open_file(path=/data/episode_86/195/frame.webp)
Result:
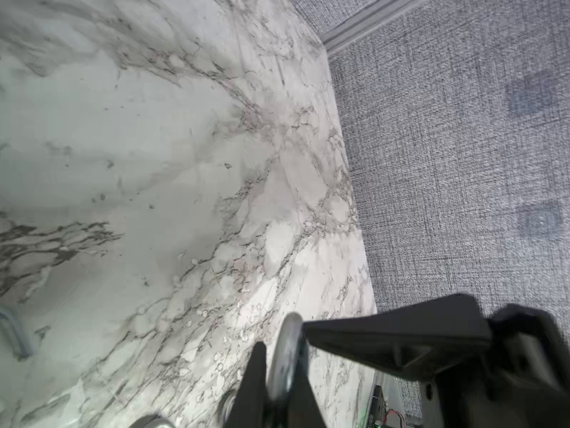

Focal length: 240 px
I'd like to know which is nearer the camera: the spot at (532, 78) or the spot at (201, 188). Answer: Closer: the spot at (201, 188)
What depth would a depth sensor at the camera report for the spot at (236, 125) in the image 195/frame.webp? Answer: 242 millimeters from the camera.
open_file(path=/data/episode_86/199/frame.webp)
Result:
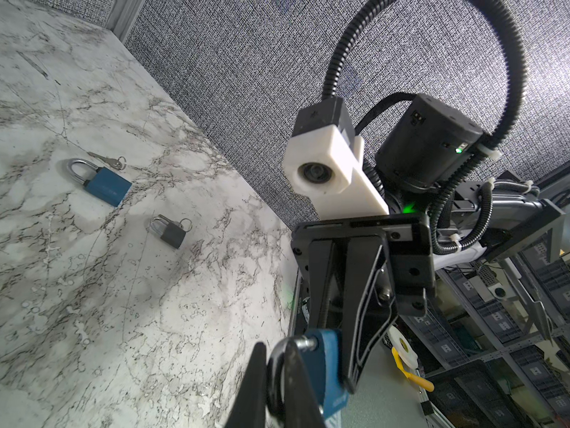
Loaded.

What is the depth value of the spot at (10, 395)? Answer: Roughly 155 millimeters.
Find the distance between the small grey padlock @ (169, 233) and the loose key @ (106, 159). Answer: Close to 135 millimeters.
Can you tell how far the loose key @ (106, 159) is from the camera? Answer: I'd say 334 millimeters.
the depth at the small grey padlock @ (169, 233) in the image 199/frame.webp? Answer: Estimated at 335 millimeters.
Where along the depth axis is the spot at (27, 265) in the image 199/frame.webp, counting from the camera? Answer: Approximately 201 millimeters.
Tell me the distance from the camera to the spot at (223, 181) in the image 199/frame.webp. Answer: 565 millimeters, roughly.
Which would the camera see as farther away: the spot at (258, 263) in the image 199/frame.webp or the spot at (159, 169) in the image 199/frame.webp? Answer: The spot at (258, 263) in the image 199/frame.webp.
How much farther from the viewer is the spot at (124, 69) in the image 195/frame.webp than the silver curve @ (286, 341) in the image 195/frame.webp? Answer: Looks like 65 millimeters.
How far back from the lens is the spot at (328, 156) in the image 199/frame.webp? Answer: The depth is 125 millimeters.
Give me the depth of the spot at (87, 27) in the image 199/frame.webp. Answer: Estimated at 496 millimeters.
